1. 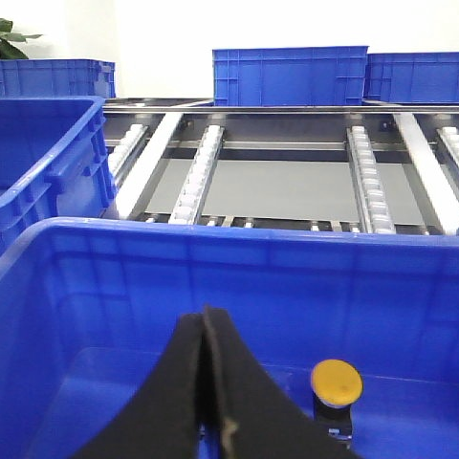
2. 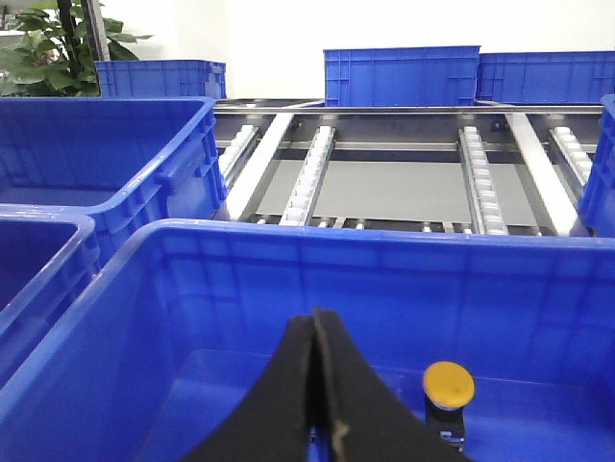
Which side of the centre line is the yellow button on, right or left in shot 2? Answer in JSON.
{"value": "right"}
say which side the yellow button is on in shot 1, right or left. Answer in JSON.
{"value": "right"}
